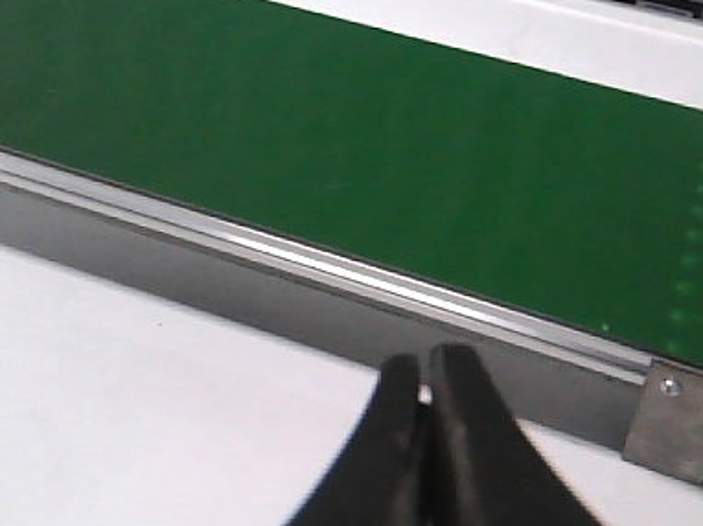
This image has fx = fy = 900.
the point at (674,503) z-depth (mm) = 368
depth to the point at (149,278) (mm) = 436
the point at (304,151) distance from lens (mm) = 399
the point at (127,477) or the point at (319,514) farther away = point at (127,477)
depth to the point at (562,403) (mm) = 374
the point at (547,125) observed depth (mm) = 408
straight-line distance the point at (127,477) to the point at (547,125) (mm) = 232
